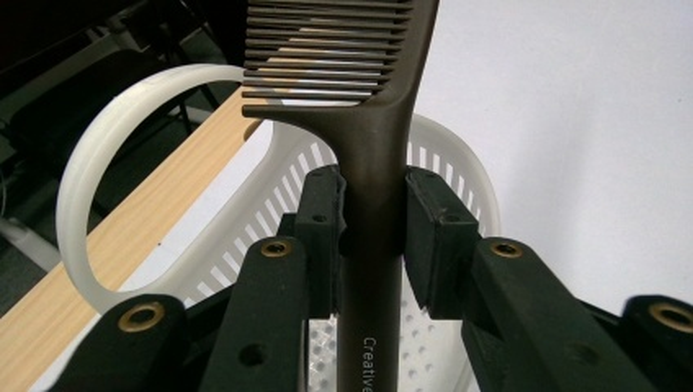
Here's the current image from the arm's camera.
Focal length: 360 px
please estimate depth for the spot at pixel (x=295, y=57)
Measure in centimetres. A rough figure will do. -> Around 9 cm.
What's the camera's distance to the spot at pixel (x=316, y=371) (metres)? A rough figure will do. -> Around 0.17 m.
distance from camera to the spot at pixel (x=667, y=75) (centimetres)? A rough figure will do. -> Around 26 cm.
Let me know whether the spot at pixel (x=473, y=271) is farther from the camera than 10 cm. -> No.
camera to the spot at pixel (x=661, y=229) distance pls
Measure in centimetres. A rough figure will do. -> Around 19 cm.
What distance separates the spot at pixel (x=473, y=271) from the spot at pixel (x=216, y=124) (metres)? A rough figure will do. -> Around 0.33 m.
